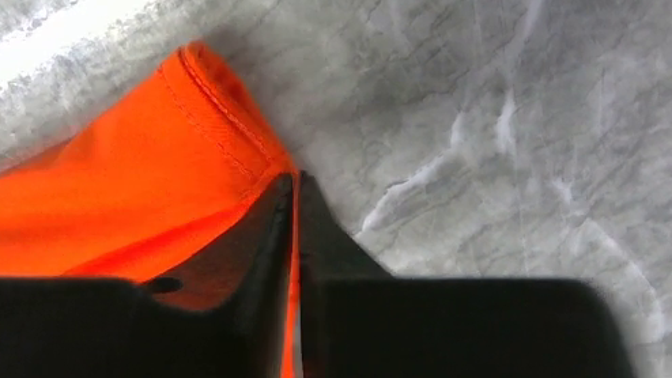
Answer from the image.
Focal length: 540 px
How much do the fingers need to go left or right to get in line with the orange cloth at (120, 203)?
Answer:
57 millimetres left
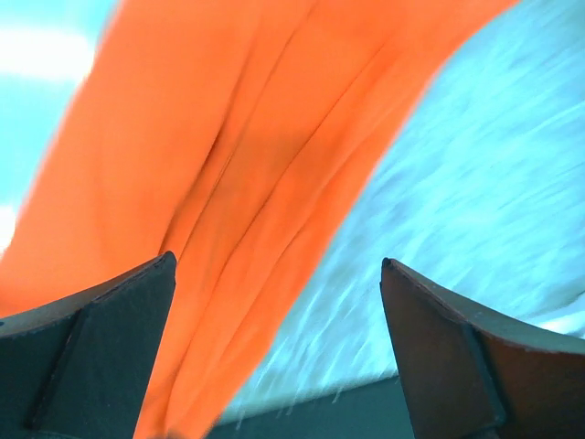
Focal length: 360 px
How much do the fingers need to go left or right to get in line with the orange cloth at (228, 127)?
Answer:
40 millimetres left
